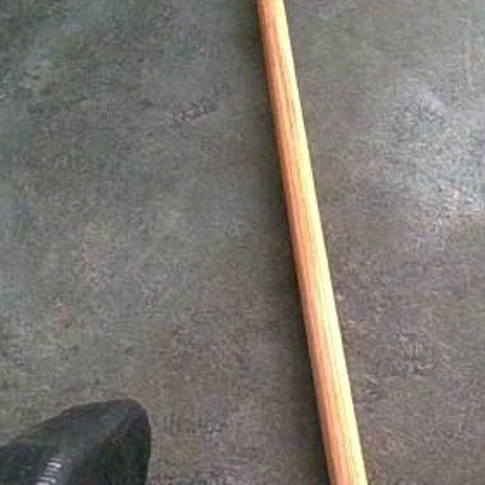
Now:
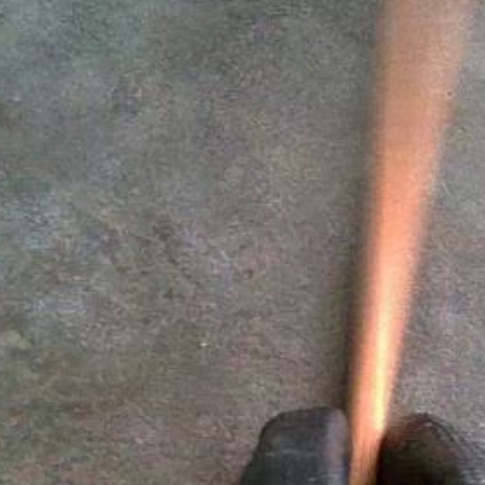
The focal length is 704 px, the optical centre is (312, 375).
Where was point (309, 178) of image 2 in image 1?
[120, 246]
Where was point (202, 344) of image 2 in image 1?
hidden
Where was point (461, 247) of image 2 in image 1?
[267, 278]
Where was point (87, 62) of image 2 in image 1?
out of view
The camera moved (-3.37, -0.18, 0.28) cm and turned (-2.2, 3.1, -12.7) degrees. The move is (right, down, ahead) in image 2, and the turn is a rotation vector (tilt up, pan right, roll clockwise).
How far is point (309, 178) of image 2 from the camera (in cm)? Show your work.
In image 1: (120, 246)
Lens distortion: small
Without the rotation = (120, 246) rotated by (2.2, -3.1, 12.7) degrees = (114, 171)
Shift in x = 114 - 309 = -195 px
Pixels from centre = 114 - 312 = -198 px
Depth = (focal length * move right - pixels from centre * move ahead) / shift = (704 * (-3.37) - (-198) * 0.28) / (-195) = (-2372.48 - (-55.44)) / (-195) = -2317.04 / (-195) = 11.9 cm
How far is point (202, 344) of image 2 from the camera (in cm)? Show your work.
In image 1: hidden, so can't triangulate
Estimated depth ≈ 10.9 cm
